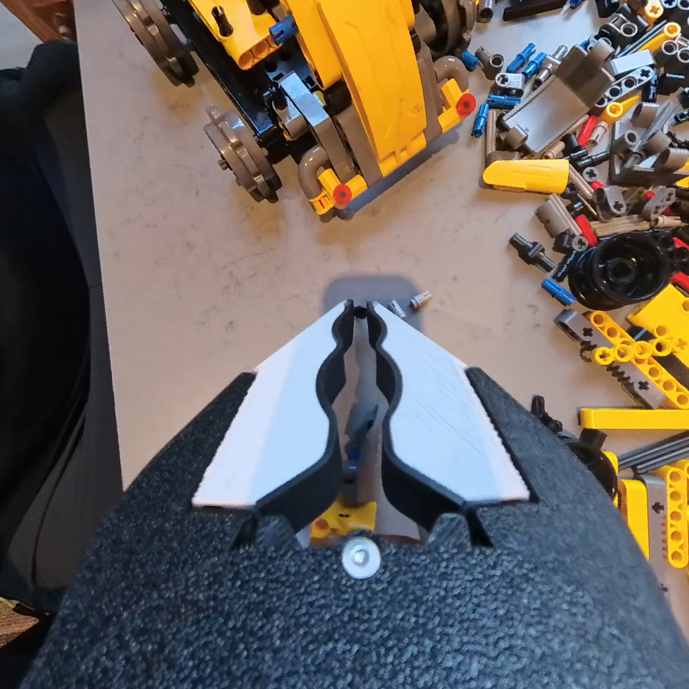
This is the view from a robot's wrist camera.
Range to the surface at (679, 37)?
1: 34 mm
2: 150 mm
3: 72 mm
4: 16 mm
2
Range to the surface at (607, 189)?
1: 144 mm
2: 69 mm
1
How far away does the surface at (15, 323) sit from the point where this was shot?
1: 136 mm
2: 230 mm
2
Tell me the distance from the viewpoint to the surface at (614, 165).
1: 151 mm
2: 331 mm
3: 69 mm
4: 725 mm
1
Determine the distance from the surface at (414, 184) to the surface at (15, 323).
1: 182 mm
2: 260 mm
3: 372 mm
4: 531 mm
2
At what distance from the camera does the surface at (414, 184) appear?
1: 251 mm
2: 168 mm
2
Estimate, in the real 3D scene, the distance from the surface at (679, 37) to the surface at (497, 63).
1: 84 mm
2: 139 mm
1
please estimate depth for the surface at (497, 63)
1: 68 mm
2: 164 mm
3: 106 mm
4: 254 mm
2
